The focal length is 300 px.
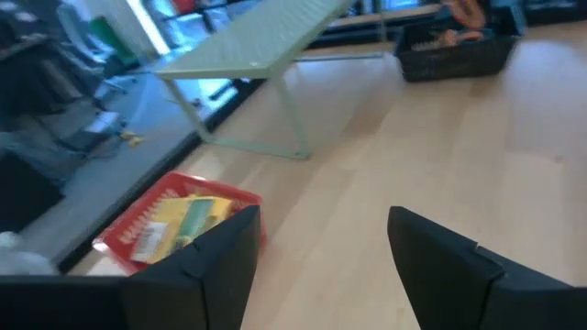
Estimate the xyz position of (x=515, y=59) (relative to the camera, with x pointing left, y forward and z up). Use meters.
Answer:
(-0.311, 0.417, 0.155)

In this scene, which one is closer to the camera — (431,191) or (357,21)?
(431,191)

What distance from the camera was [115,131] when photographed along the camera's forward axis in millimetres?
3084

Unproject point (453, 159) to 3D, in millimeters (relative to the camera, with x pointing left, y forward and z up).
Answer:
(-169, 317, 9)

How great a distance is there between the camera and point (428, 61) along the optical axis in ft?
1.342

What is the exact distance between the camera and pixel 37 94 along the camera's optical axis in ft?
9.254

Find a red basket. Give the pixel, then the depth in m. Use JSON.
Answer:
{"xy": [174, 225], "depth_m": 0.294}

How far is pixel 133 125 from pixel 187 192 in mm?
3259

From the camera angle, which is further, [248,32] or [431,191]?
[248,32]

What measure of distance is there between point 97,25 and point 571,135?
479.1 cm

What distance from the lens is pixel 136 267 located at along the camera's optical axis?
11.00 inches

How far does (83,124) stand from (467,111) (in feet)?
12.504

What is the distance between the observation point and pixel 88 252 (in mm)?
387

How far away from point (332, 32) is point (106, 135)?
312.9cm

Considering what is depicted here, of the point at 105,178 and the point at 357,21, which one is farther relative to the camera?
the point at 105,178

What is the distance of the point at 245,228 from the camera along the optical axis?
0.084 meters

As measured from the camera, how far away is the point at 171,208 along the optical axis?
0.314 meters

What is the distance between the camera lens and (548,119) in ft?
1.039
